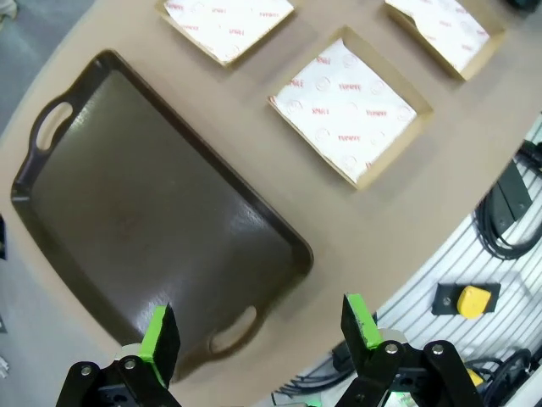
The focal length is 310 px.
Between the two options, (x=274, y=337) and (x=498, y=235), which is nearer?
(x=274, y=337)

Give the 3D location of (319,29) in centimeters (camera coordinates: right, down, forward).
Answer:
(6.0, -21.6, 32.6)

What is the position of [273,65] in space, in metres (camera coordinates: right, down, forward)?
(0.004, -0.167, 0.335)

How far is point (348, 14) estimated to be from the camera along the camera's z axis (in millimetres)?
321

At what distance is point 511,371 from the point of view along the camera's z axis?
17.49 inches

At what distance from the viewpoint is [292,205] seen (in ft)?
1.14

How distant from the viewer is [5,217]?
0.38 m

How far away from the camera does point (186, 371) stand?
0.36m

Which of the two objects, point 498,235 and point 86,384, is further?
point 498,235

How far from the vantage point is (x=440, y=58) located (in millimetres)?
301

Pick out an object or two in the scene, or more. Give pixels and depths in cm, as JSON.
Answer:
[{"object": "dark brown tray", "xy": [153, 213], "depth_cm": 35.9}]

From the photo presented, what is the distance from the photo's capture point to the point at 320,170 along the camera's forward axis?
0.34m

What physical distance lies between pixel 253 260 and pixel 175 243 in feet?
0.32

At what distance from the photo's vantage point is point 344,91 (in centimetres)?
33.2

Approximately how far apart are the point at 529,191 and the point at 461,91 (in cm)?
32.1

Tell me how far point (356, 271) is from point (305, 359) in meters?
0.14

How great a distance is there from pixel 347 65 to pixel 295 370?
0.39 m

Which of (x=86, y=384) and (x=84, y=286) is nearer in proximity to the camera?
(x=86, y=384)
